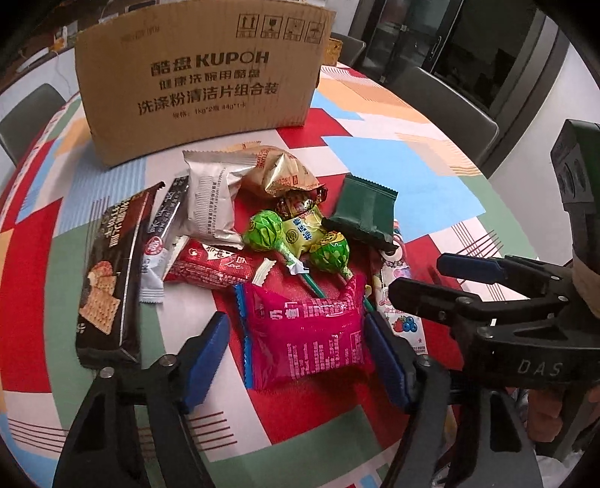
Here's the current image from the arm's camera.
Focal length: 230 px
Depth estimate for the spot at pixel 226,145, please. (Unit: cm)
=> 20.3
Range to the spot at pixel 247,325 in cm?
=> 11.1
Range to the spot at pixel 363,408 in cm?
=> 11.0
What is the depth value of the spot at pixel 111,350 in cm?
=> 7.8
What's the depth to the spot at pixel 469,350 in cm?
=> 6.1
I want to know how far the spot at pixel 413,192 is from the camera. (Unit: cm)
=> 22.3
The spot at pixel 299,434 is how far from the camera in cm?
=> 9.7
